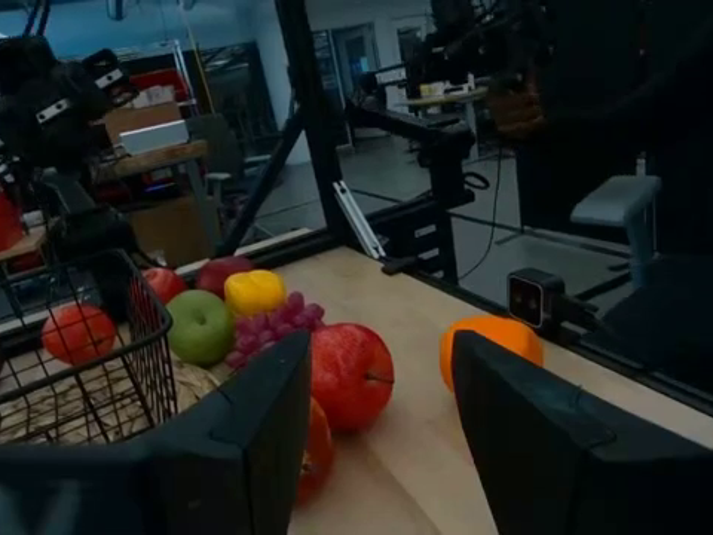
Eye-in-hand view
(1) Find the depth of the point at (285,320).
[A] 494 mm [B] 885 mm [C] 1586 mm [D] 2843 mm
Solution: A
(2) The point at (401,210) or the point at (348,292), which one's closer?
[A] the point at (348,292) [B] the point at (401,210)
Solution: A
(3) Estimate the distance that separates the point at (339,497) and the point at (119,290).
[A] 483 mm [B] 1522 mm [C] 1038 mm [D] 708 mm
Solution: A
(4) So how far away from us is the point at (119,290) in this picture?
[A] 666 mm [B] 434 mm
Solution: A
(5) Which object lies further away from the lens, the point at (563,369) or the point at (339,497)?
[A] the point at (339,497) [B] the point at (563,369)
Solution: B
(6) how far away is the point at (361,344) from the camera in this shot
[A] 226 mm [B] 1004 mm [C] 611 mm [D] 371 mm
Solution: D
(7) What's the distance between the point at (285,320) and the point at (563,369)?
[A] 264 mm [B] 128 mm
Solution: A
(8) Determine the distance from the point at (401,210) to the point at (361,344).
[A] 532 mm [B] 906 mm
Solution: A
